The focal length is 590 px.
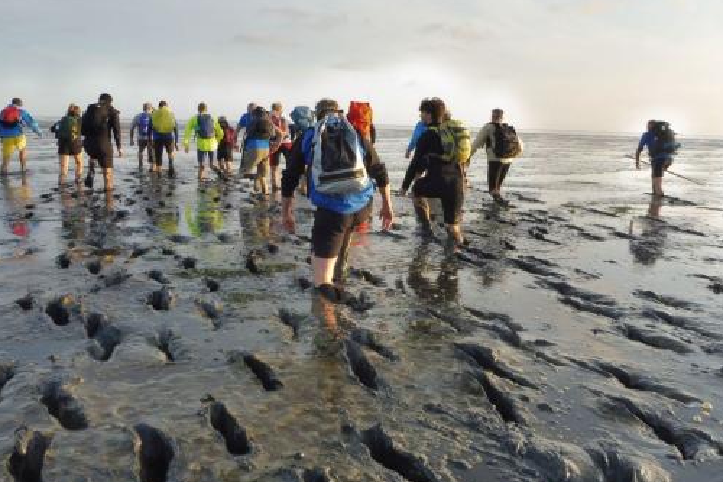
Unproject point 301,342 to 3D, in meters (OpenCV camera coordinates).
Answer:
(-0.56, 0.95, 5.52)

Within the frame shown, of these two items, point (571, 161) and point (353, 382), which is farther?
point (571, 161)

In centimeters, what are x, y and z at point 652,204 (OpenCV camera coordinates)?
(839, -104, 1706)

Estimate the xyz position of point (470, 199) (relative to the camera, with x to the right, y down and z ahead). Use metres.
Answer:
(3.21, -1.23, 17.36)

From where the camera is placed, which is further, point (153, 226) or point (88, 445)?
point (153, 226)

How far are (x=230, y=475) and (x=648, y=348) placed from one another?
13.9 ft

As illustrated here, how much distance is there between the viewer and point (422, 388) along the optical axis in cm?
460

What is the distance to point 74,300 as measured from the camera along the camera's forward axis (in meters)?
6.52

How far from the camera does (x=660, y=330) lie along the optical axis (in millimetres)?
6190

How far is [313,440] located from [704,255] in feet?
29.7

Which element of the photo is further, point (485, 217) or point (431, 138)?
point (485, 217)

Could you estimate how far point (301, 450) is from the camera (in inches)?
143

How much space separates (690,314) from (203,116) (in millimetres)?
16266

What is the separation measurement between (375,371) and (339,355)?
479 mm

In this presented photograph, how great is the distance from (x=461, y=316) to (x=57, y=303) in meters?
4.43

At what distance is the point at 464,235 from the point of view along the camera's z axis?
1154 centimetres

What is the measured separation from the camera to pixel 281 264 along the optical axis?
8704mm

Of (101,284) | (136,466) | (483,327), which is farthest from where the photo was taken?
(101,284)

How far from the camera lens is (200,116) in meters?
19.3

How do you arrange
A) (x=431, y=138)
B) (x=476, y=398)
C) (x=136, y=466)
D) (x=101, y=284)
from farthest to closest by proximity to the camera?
(x=431, y=138)
(x=101, y=284)
(x=476, y=398)
(x=136, y=466)

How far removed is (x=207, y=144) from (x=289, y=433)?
17.2 m

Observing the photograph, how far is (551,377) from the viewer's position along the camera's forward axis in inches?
193

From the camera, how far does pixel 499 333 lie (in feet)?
19.5
